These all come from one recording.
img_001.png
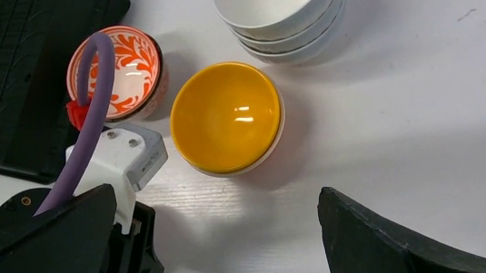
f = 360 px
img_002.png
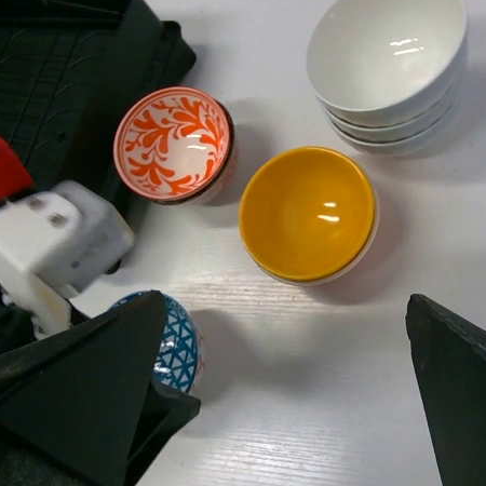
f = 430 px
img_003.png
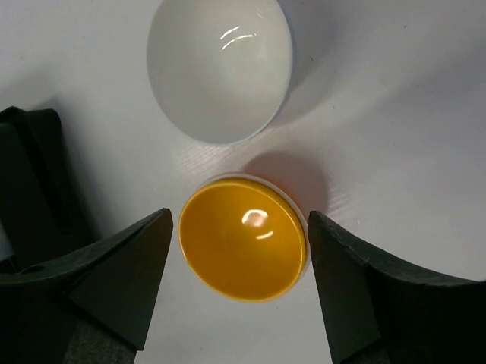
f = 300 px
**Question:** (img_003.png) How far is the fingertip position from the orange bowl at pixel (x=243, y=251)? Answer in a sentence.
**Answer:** The orange bowl at pixel (x=243, y=251) lies roughly 14.9 cm from the fingertips.

